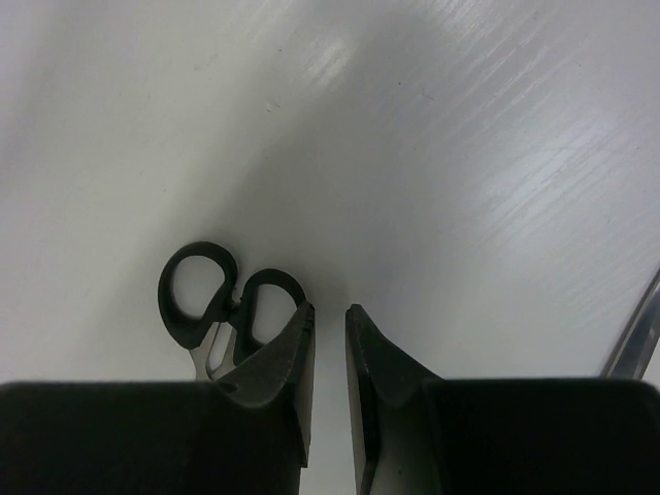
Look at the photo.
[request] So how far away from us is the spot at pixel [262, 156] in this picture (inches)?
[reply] 5.2 inches from the camera.
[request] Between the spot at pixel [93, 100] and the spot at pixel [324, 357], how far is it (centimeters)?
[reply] Just about 12.4 centimeters.
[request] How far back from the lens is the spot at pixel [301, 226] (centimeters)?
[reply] Estimated at 14.2 centimeters.
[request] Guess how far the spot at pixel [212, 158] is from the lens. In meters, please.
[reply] 0.134 meters, roughly.
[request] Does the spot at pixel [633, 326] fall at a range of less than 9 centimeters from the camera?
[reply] no
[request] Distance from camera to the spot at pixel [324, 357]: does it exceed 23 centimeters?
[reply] no
